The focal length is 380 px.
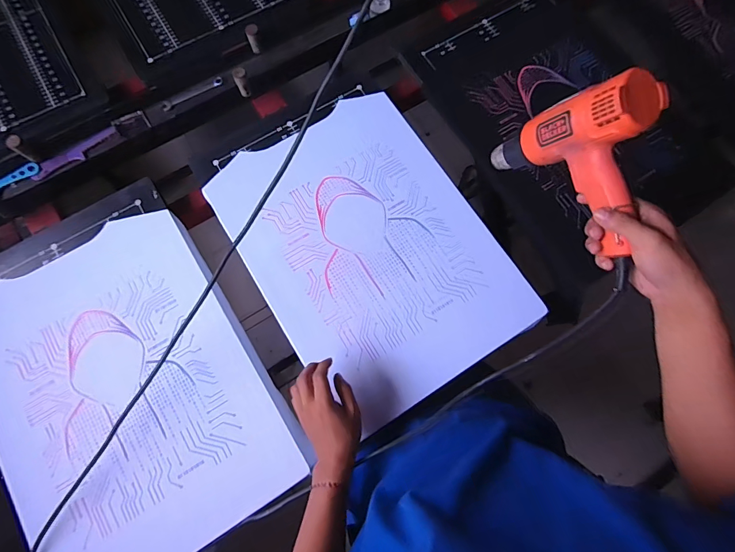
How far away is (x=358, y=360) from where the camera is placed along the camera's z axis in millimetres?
643

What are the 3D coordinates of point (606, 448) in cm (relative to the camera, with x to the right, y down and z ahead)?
(36.5, 26.3, 58.4)

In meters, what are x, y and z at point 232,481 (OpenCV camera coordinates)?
(-0.212, 0.324, 0.602)

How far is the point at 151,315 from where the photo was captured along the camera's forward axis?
0.663 m

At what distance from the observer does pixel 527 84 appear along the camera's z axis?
792mm

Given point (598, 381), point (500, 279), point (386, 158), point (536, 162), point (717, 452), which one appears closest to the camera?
point (717, 452)

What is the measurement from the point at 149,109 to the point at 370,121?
0.442 meters

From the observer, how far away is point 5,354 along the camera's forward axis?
0.649m

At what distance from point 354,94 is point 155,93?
0.404 metres

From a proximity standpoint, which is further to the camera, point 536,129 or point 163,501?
point 163,501

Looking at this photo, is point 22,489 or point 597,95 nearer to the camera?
point 597,95

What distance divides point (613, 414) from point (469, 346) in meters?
0.229

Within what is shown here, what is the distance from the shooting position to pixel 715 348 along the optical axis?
381 mm

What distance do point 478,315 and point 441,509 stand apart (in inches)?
14.33

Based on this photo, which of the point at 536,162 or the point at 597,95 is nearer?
the point at 597,95

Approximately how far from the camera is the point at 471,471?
1.339ft

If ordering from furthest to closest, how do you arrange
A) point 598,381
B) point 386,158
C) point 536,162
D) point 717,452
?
point 386,158 → point 598,381 → point 536,162 → point 717,452

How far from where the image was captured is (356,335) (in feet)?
2.153

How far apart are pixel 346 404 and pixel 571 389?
1.200ft

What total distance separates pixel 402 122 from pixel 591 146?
16.42 inches

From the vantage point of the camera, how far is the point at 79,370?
2.128 ft

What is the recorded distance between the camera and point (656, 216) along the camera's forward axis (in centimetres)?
40.8

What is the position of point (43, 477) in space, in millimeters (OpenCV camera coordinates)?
(-517, 321, 611)
